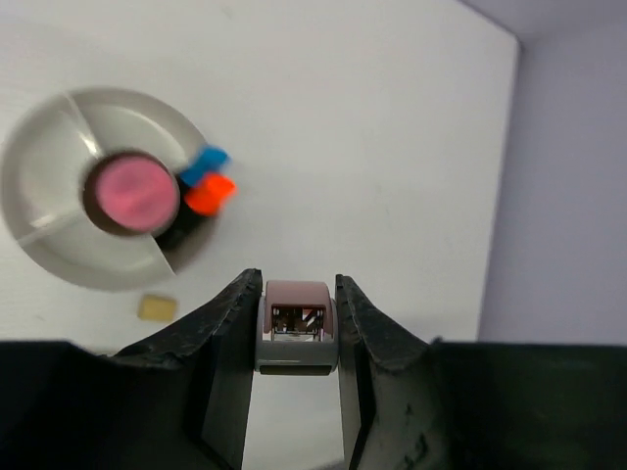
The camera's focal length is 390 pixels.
required jaw opening for the orange cap = 1.0 inches
distance between the orange cap at pixel (206, 200) and the tan eraser at pixel (155, 308) = 5.7 inches
the tan eraser span across = 0.9 inches
the tan eraser span = 1.4 inches
